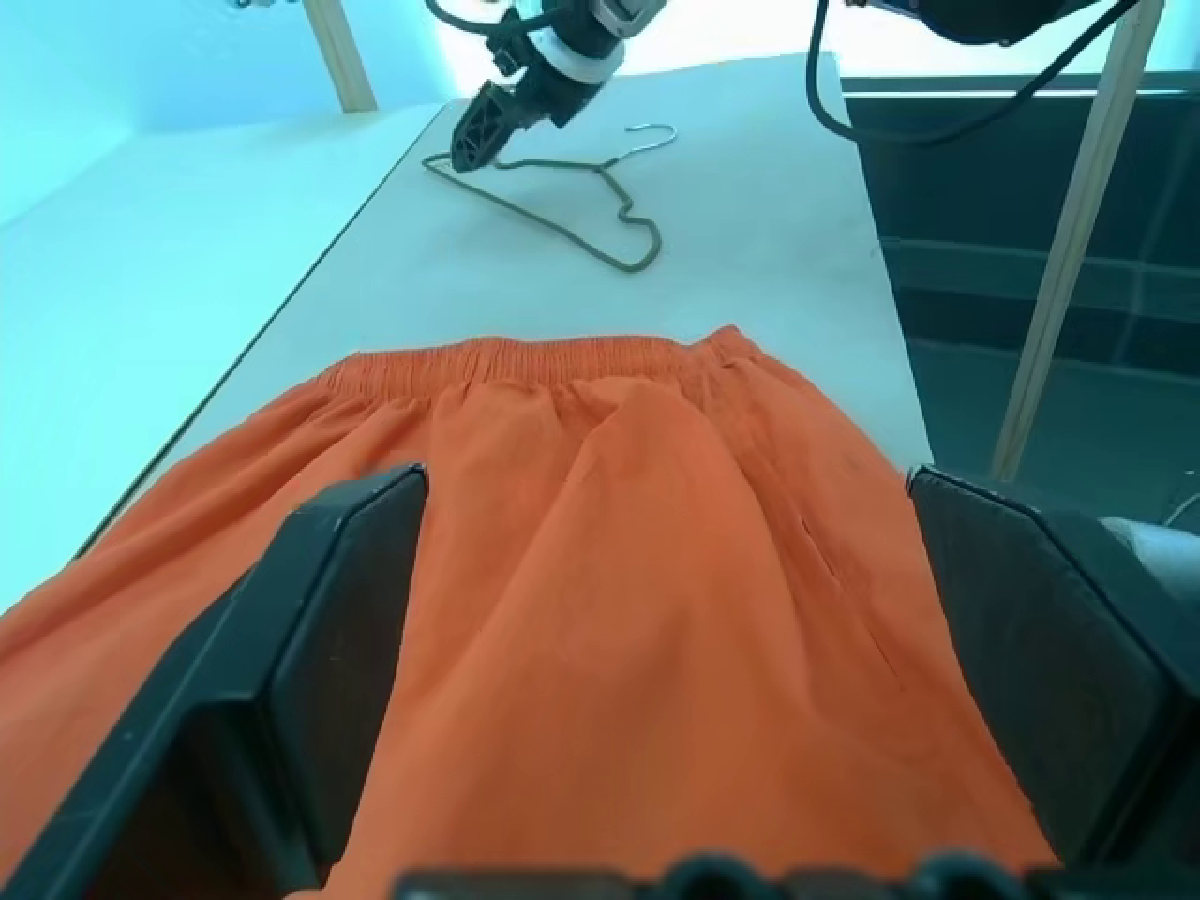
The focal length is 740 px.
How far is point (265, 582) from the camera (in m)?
0.069
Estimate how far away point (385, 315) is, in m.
0.462
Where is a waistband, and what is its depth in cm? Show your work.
Pixel: (402, 374)
Opposite edges: (317, 379), (752, 341)
Size in pixels = sqrt((752 - 317)**2 + (379 - 341)**2) = 437 px
Actual size ~ 22.9 cm
Depth = focal length * actual size / size in pixels = 740 * 22.9 / 437 = 38.8 cm
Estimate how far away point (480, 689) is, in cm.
22.3
